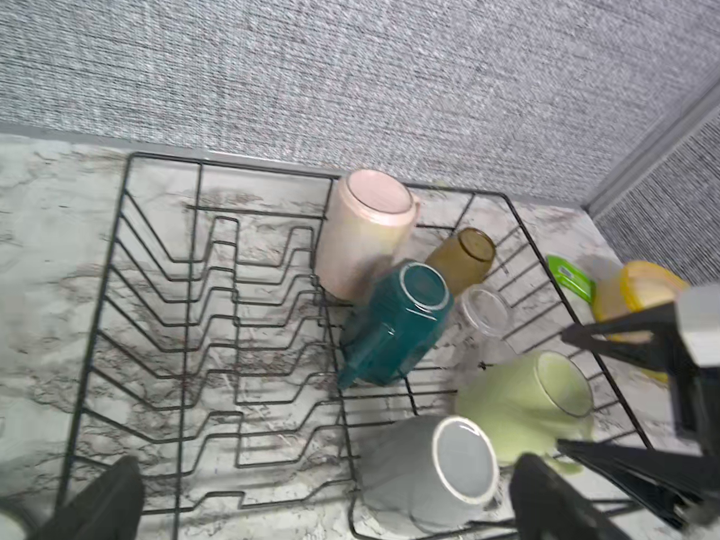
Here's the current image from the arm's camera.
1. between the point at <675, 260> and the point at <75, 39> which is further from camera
The point at <675, 260>
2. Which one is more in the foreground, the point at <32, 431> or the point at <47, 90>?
The point at <32, 431>
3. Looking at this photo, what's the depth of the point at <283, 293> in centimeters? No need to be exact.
43 cm
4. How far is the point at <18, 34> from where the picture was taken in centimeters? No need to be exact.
39 cm
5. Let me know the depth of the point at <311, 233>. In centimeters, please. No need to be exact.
49 cm
